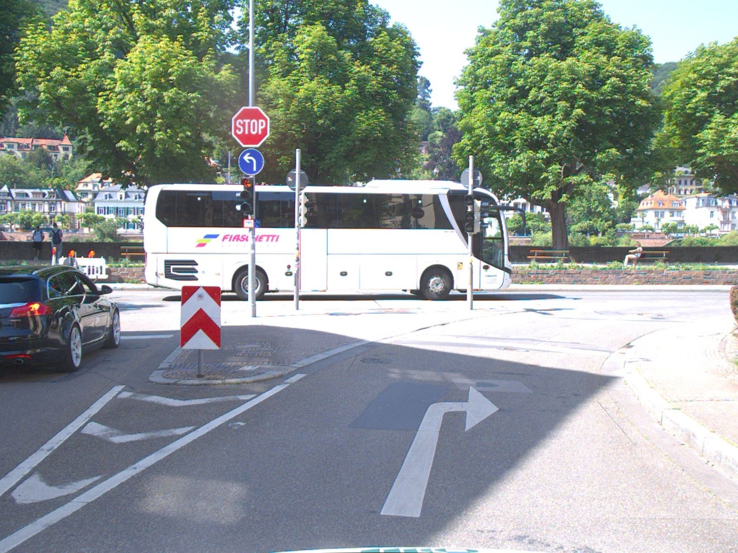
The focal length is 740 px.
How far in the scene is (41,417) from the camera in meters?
7.58

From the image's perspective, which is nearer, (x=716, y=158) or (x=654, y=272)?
(x=654, y=272)

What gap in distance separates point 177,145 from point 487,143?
16763 millimetres

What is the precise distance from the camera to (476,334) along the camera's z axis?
15422 millimetres

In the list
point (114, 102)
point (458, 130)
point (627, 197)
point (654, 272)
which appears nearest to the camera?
point (114, 102)

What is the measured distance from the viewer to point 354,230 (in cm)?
2407

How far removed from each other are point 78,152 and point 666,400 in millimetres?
33717

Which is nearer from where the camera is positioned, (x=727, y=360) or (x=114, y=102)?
(x=727, y=360)

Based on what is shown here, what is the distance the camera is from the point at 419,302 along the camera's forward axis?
2333cm

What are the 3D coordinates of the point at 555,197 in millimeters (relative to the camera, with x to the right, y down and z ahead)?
(10564, -4281, 42037)

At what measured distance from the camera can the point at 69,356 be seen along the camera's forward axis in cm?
1013

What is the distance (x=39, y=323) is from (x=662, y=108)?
3824cm

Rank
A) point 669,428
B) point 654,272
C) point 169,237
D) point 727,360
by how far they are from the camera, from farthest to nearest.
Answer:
1. point 654,272
2. point 169,237
3. point 727,360
4. point 669,428

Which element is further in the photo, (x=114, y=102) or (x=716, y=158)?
(x=716, y=158)

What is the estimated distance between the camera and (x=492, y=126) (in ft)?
132

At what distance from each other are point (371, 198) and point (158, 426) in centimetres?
1779

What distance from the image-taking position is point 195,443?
6.46 metres

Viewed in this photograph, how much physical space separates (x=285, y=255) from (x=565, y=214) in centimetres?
2310

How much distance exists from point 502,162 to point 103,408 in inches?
1345

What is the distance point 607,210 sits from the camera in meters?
38.8

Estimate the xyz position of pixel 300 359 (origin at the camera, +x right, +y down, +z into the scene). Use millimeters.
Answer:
(-1027, 1200, 11272)

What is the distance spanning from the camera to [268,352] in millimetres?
11723

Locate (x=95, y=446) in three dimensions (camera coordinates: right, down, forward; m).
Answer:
(-2.29, 1.36, 6.28)
